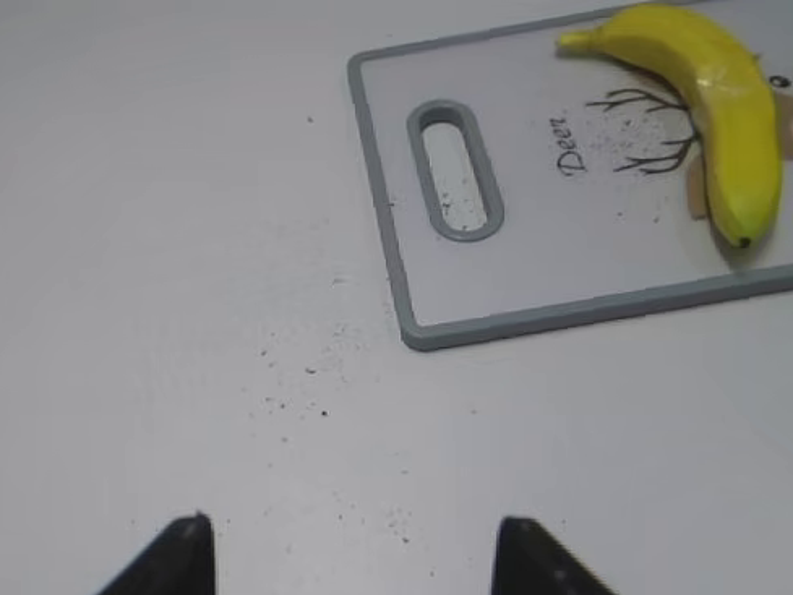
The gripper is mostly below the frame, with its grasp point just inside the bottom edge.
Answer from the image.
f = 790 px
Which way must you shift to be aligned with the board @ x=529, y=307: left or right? right
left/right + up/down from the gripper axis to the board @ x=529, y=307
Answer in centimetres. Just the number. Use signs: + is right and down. [9.1, 3.9]
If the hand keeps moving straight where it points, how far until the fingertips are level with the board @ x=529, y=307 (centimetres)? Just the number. 28.2
